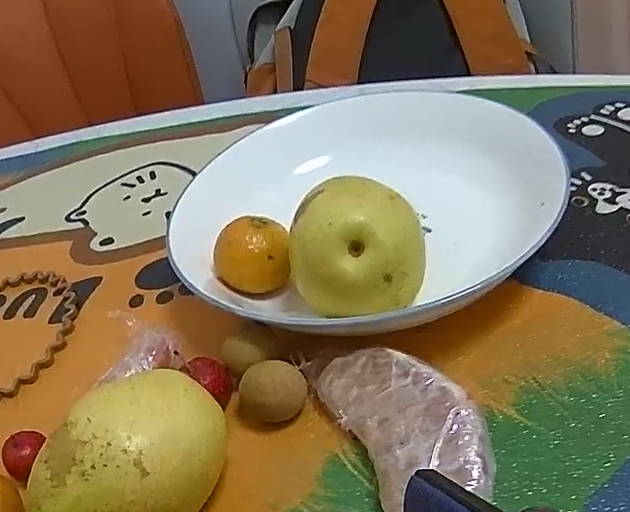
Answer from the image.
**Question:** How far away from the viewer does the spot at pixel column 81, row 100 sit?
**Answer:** About 1107 millimetres

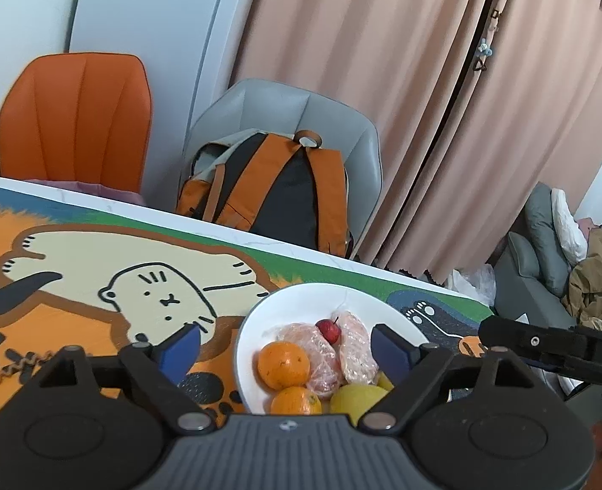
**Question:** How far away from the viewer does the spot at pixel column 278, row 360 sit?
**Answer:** About 233 millimetres

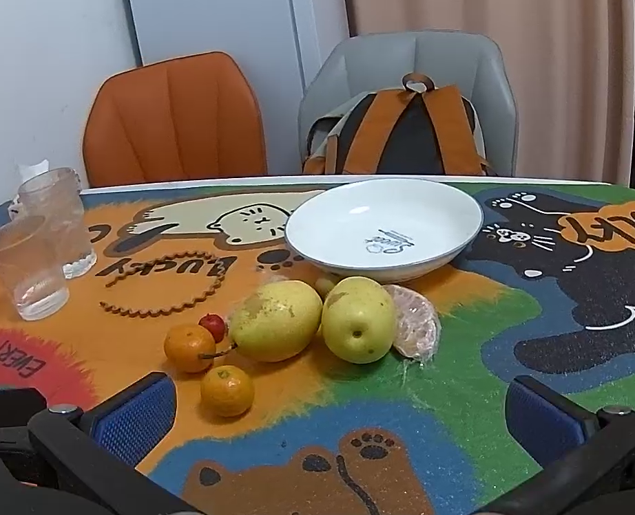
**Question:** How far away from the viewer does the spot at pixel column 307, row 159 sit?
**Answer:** About 1048 millimetres

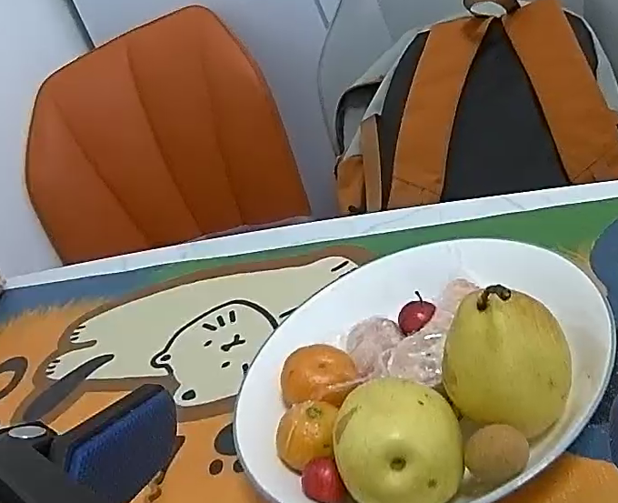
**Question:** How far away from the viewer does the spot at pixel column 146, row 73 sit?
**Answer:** About 1163 millimetres

